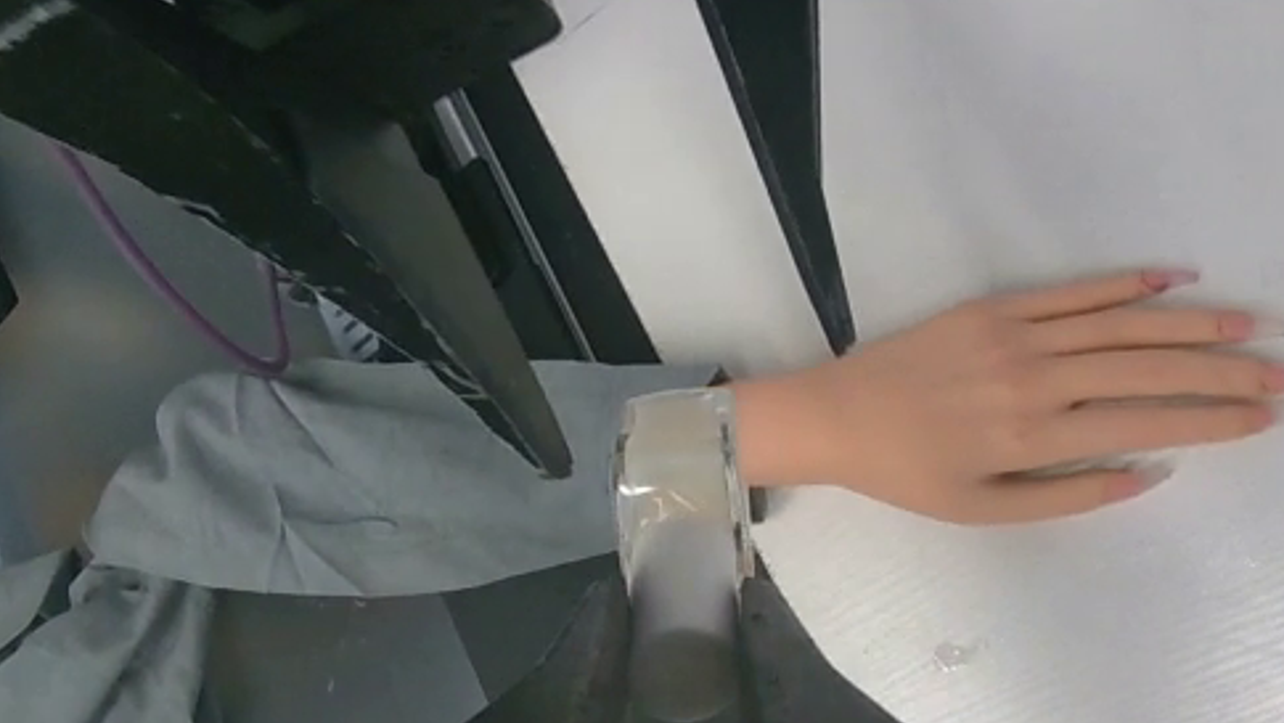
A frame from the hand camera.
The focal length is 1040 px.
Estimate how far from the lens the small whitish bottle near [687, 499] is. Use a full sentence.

Looking through the camera, the small whitish bottle near [687, 499] is about 0.161 m away.

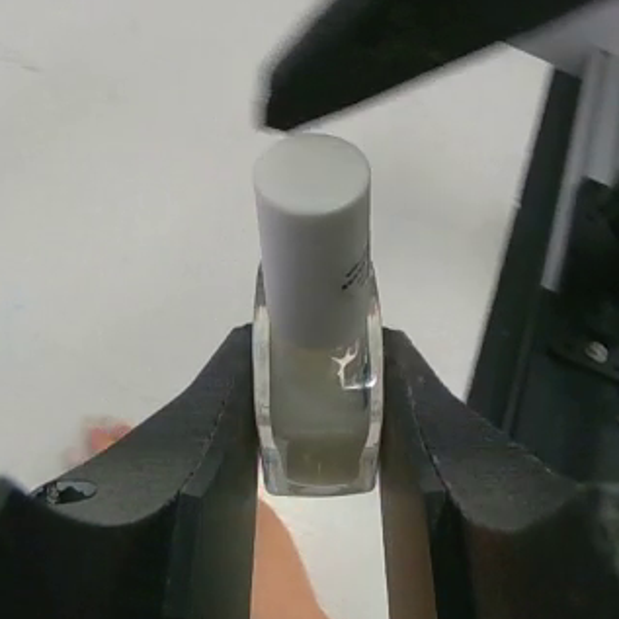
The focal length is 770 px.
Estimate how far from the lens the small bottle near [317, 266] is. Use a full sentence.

Looking through the camera, the small bottle near [317, 266] is about 0.105 m away.

